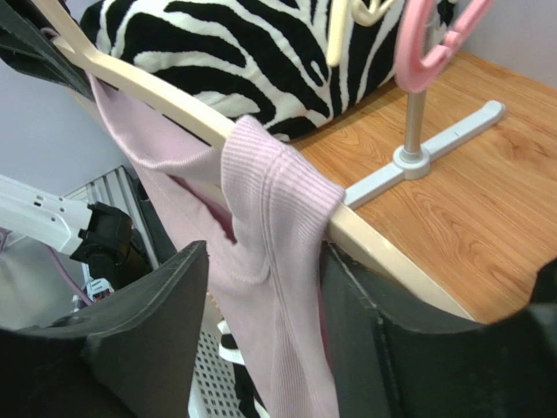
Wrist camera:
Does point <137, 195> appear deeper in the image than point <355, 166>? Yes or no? Yes
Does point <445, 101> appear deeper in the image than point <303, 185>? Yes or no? Yes
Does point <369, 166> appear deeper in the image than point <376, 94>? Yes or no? No
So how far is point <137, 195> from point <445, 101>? 63.3 cm
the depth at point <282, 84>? 63.8 cm
